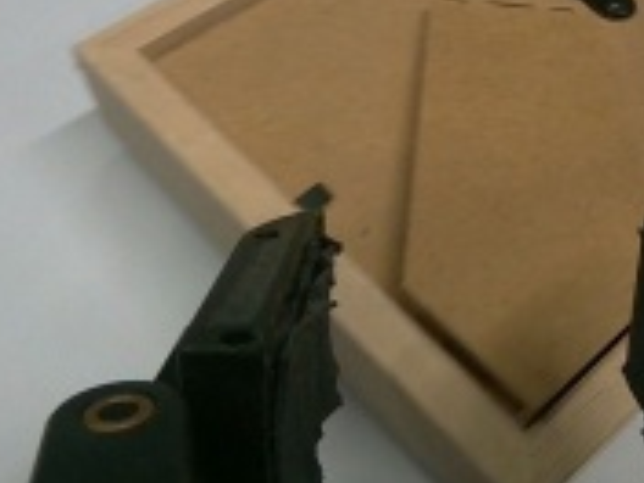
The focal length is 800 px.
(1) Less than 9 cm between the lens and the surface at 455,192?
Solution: No
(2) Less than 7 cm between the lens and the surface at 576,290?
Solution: No
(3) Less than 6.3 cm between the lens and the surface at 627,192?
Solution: No
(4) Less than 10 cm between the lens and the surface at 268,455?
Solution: Yes
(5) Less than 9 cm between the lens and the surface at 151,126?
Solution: No
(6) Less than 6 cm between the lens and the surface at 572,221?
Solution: No
